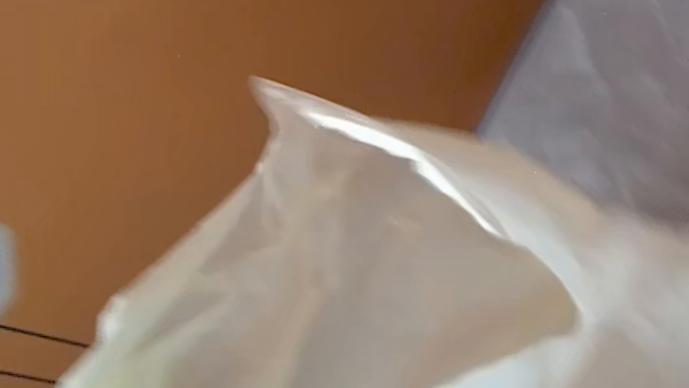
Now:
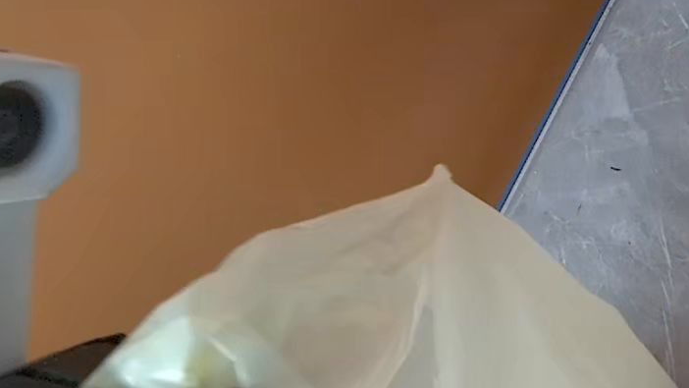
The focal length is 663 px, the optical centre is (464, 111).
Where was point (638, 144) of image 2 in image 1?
[600, 97]
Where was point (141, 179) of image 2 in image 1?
[115, 122]
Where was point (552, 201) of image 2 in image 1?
[517, 151]
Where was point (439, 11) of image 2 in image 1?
out of view
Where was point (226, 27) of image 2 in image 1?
out of view
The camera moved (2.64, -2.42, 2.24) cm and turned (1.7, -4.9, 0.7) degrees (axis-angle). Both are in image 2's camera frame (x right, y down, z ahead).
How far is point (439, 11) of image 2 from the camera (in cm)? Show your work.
Match in image 1: out of view, so can't triangulate
Estimated depth ≈ 64.4 cm
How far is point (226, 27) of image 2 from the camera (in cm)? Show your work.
Match in image 1: out of view, so can't triangulate
Estimated depth ≈ 54.8 cm
